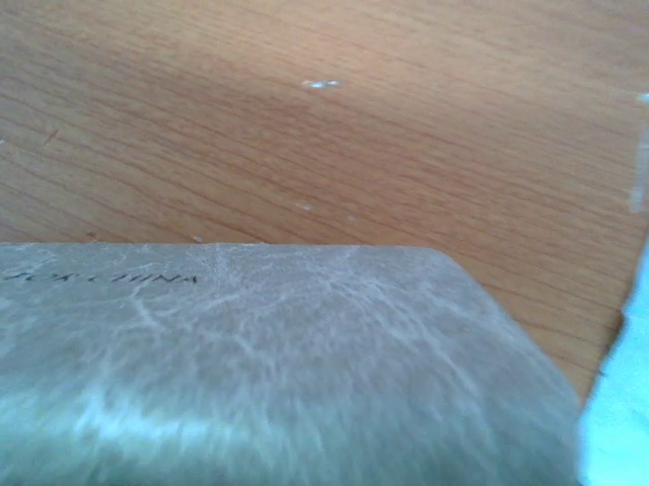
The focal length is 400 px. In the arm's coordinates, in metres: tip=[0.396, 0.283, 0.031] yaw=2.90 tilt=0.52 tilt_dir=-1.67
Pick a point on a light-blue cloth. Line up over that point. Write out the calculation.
Light-blue cloth: at (616, 414)
Going straight down, the gripper lands at: (336, 356)
Gap right in the image ≈ 0.076 m
Gap up in the image ≈ -0.016 m
Image right, in the arm's axes = (cos(yaw), sin(yaw)) = (cos(2.90), sin(2.90)) = (-0.971, 0.239)
Image up, in the arm's axes = (-sin(yaw), cos(yaw)) = (-0.239, -0.971)
Move = gap right × image right + gap up × image up = 0.076 × (-0.971, 0.239) + (-0.016) × (-0.239, -0.971) = (-0.070, 0.034) m
New position = tip + move = (0.396, 0.283) + (-0.070, 0.034) = (0.326, 0.317) m
Length of the move = √((-0.070)² + 0.034²) = 0.078 m
Lined up before the move (within 0.02 m)? 0.078 ≥ 0.02, so no
